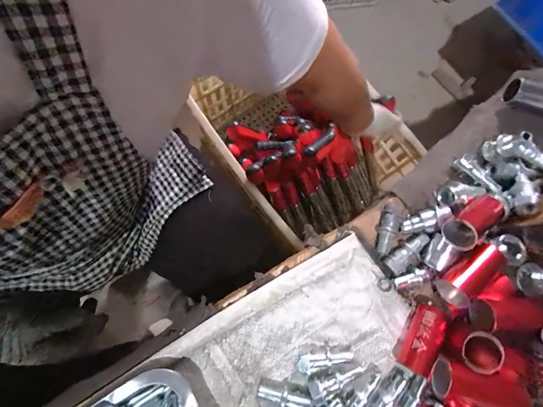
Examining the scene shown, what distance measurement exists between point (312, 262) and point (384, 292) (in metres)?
0.08

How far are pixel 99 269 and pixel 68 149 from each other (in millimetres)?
249

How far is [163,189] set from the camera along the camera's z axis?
428mm

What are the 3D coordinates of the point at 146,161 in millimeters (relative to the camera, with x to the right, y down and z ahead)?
(-120, -40, 283)

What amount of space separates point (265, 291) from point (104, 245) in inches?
9.07

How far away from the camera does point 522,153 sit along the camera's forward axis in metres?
0.32

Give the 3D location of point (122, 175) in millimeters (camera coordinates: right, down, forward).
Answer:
(-136, -26, 269)

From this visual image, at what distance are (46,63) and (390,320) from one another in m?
0.34

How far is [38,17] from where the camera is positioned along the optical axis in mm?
144

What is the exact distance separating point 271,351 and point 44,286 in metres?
0.32

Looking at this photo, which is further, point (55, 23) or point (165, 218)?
point (165, 218)

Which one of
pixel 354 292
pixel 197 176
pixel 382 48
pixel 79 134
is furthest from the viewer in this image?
pixel 382 48

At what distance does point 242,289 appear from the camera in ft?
0.98

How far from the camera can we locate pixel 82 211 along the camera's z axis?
0.889 feet

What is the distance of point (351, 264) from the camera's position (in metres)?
0.30

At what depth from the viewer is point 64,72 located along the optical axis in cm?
16.8

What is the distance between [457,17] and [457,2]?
0.05 metres

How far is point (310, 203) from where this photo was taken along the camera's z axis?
0.73 metres

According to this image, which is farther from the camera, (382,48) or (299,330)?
(382,48)

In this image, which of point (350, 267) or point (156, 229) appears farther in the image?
point (156, 229)

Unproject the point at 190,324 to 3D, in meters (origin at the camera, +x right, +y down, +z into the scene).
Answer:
(-0.079, 0.118, 0.289)

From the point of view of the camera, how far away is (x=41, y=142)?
198 mm

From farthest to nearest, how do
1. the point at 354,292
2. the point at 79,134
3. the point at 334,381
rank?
1. the point at 354,292
2. the point at 334,381
3. the point at 79,134
